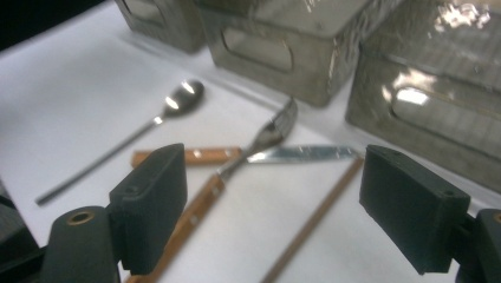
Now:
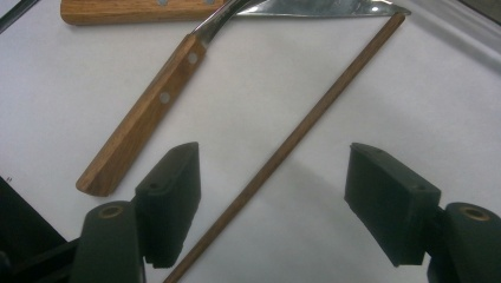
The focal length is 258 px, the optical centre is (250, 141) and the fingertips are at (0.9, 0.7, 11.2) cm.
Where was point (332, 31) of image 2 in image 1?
[314, 170]
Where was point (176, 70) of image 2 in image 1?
[203, 199]
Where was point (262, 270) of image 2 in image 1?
out of view
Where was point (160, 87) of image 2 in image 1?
[191, 212]
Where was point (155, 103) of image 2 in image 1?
[186, 224]
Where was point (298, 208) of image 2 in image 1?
out of view
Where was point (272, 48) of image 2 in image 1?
[272, 184]
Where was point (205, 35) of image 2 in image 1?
[224, 174]
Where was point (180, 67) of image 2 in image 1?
[206, 197]
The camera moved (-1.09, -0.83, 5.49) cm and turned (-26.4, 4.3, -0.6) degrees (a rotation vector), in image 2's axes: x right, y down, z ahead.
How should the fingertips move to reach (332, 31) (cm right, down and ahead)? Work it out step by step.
In image 1: (314, 170)
Lens distortion: small
With the camera's turn undone = (314, 170) rotated by (26.4, -4.3, 0.6) degrees = (297, 48)
Parallax in x = 297 − 332 = -35 px
Pixels from centre = 297 − 250 = 47 px
Depth = (focal length × move right − pixels from centre × move ahead) ÷ parallax = (258 × (-1.09) − 47 × 5.49) ÷ (-35) = (-281.22 − 258.03) ÷ (-35) = -539.25 ÷ (-35) = 15.4 cm
Right of the camera ≈ 5.0 cm
Down from the camera ≈ -6.7 cm
From the fingertips = (right, down, depth) − fingertips = (5.0, -6.7, 15.4) − (0.9, 0.7, 11.2) = (4.1, -7.4, 4.2) cm
Is that point where the fingertips would close? no
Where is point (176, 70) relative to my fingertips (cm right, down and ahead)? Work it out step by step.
In image 1: (203, 199)
Lens distortion: small
With the camera's turn undone = (203, 199) rotated by (26.4, -4.3, 0.6) degrees = (182, 77)
Parallax in y = 77 − 70 = 7 px, too small to triangulate
Estimated depth ≈ 13.6 cm
Right of the camera = (x − centre x) × depth ÷ focal length = (176 − 250) × 13.6 ÷ 258 = -3.9 cm
Down from the camera = (y − centre y) × depth ÷ focal length = (70 − 141) × 13.6 ÷ 258 = -3.7 cm
From the fingertips = (right, down, depth) − fingertips = (-3.9, -3.7, 13.6) − (0.9, 0.7, 11.2) = (-4.8, -4.4, 2.4) cm
Is that point where the fingertips would close? no
